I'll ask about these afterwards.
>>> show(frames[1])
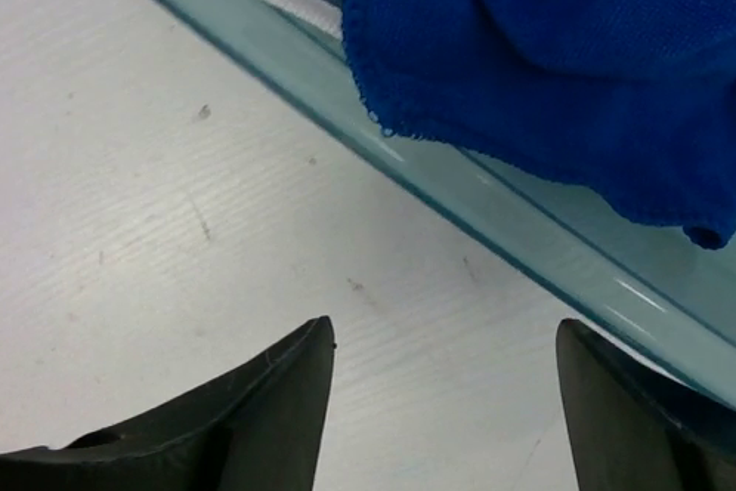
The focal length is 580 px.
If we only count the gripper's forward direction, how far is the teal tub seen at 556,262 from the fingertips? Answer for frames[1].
0.053 m

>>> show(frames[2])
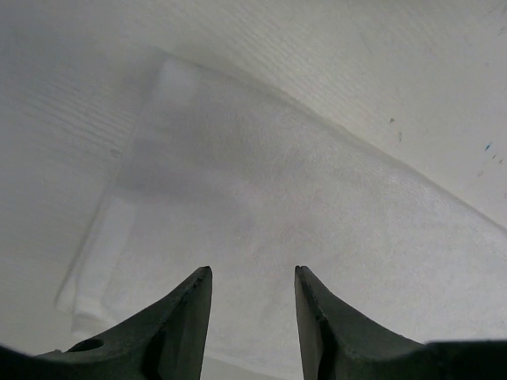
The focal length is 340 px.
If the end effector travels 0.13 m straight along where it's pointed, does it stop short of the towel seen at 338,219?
no

